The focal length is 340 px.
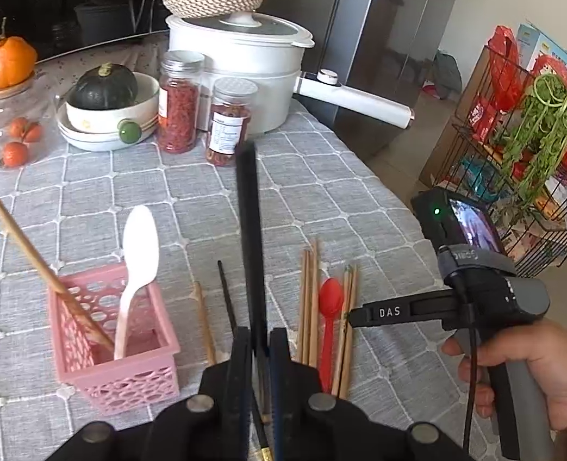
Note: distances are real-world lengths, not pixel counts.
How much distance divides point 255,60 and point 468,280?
0.389 metres

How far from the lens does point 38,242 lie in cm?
30.4

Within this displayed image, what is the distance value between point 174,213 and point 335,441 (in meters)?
0.360

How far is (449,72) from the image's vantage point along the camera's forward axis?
220.0 cm

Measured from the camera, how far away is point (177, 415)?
0.067 metres

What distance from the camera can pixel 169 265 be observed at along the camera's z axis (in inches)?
13.10

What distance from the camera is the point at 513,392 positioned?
164 mm

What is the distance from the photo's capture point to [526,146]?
16.01 inches

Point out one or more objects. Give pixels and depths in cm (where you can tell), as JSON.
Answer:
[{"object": "white pot", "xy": [241, 64], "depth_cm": 42.4}, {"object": "white spoon", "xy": [138, 260], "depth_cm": 19.3}, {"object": "pink basket", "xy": [122, 374], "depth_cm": 17.4}, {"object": "squash", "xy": [110, 102], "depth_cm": 40.4}, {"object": "wooden chopstick", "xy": [204, 320], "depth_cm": 29.4}, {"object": "black chopstick", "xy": [247, 237]}]

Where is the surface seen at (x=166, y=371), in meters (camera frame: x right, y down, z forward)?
(-0.077, 0.092, 0.196)

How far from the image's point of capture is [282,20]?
1.738 feet

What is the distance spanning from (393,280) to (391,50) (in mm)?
655

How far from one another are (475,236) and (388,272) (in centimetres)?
19.4

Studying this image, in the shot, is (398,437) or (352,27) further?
(352,27)

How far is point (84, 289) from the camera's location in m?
0.201

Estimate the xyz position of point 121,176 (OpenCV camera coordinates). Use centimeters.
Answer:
(-21.6, -7.6, 40.9)

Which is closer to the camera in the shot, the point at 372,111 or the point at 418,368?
the point at 418,368

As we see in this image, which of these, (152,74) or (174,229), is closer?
(174,229)
